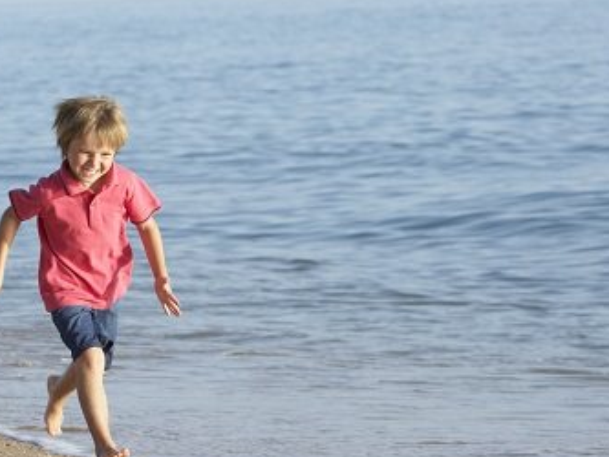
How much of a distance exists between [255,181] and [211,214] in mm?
4960

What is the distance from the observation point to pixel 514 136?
128 ft

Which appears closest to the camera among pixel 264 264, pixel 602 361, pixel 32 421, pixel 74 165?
pixel 74 165

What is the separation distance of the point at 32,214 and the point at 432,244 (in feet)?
44.2

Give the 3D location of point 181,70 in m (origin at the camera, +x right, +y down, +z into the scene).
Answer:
(-2.70, -3.49, 75.30)

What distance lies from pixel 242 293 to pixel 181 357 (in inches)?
164

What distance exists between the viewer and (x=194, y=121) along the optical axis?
1874 inches

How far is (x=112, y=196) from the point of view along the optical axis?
424 inches

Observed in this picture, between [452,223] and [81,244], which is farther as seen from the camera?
[452,223]

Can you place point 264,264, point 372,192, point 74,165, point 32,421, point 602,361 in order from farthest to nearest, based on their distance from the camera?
point 372,192, point 264,264, point 602,361, point 32,421, point 74,165

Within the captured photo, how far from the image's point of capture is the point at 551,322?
17938 millimetres

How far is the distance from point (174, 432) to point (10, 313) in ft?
18.6

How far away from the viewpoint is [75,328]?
10.6 meters

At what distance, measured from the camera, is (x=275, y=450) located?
40.2 feet

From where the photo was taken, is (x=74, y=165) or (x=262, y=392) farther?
(x=262, y=392)

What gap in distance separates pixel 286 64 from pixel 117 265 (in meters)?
65.7

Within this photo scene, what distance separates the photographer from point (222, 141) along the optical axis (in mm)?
41162

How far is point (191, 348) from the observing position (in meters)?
16.4

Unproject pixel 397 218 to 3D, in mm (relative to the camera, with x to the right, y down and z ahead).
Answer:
(725, -78, 26640)

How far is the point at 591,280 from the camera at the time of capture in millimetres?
20758

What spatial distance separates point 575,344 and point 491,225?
8.82 m

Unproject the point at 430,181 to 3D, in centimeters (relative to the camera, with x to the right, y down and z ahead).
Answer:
(117, -43, 3170)

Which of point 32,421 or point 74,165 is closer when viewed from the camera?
point 74,165
